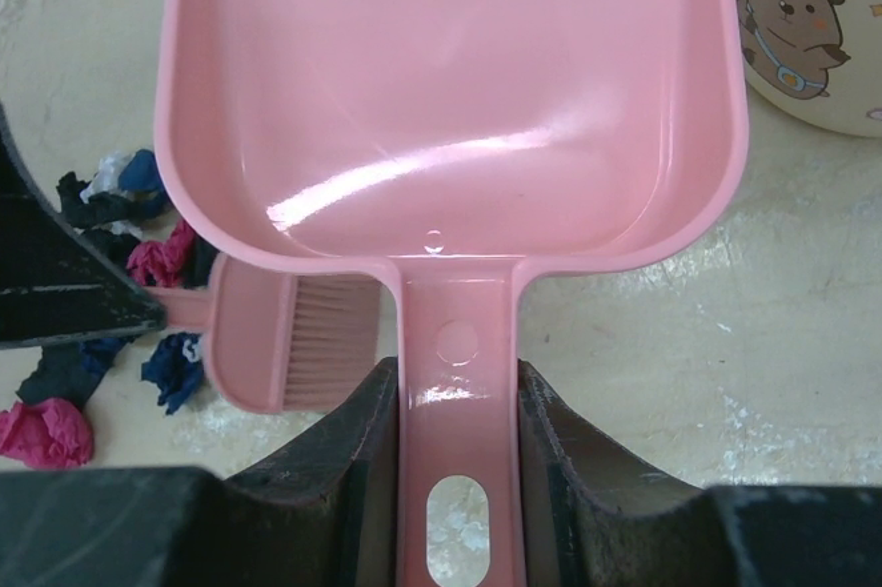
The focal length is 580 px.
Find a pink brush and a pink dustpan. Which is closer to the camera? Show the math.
Pink brush: pixel (287, 328), depth ≈ 34.5 cm
Pink dustpan: pixel (452, 135), depth ≈ 15.6 cm
Comparison: 15.6 < 34.5
Answer: pink dustpan
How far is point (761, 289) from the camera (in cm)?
35.4
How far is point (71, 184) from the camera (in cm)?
44.0
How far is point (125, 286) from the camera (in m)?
0.279
